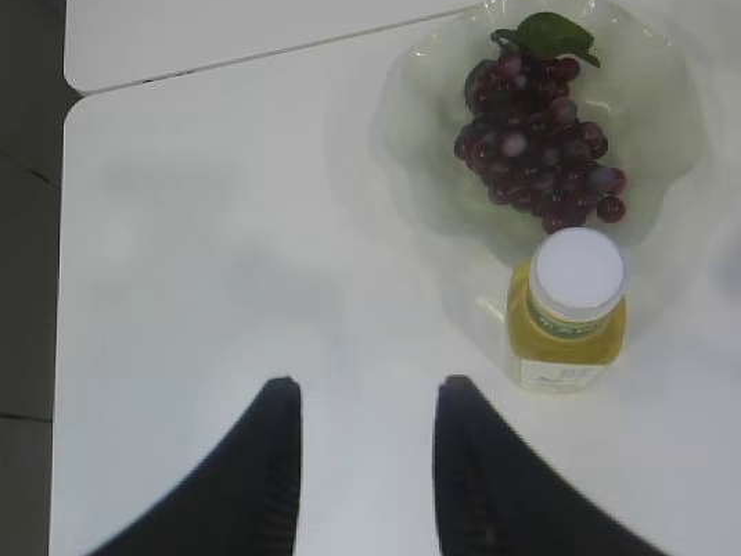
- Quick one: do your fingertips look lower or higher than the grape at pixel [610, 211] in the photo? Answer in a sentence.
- The fingertips are lower in the photo.
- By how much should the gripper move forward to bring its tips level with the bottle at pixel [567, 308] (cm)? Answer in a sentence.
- The fingertips would draw level with the bottle at pixel [567, 308] after a forward move of 17.0 cm.
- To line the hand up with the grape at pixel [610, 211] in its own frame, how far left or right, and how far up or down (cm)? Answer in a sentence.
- The in-plane displacement from the gripper axis to the grape at pixel [610, 211] amounts to 17.1 cm right and 7.4 cm down.
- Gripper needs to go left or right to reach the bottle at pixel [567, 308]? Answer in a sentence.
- For alignment with the bottle at pixel [567, 308], the direction of travel is right.
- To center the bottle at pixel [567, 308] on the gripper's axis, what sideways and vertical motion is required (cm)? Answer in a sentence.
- In the gripper's frame, pointing the fingers straight at the bottle at pixel [567, 308] calls for a shift of 9.0 cm right and 6.1 cm down.
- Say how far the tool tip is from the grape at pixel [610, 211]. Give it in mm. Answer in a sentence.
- The separation between the fingertips and the grape at pixel [610, 211] measures 393 mm.
